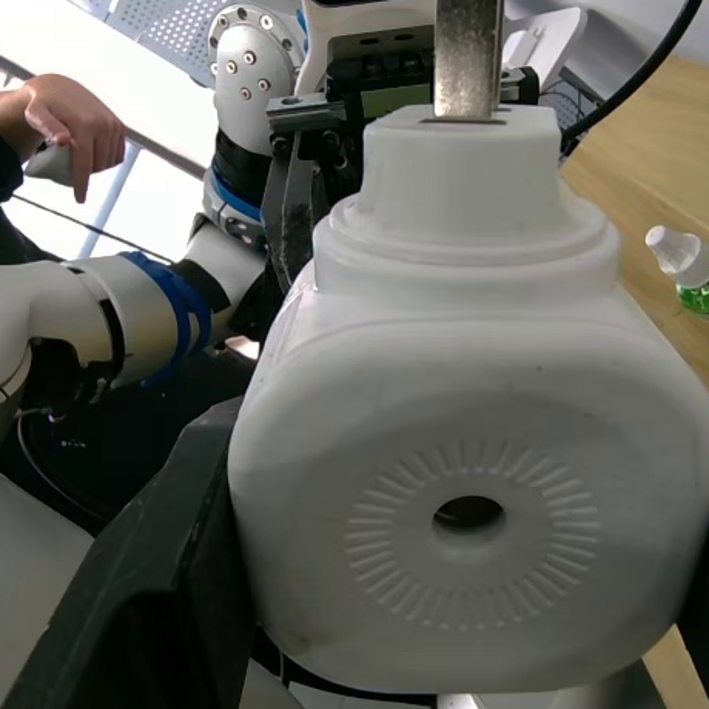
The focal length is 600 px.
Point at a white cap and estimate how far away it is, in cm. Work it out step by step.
Position in the image: (688, 258)
Opposite edges: (668, 273), (693, 235)
Size in pixels = sqrt((693 - 668)^2 + (273 - 235)^2) = 45 px
True size ≈ 2.6 cm
Depth = focal length * true size / size in pixels = 600 * 2.6 / 45 = 34.7 cm
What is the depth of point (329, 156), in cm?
16.8
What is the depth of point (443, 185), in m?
0.063
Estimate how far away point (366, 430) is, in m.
0.063
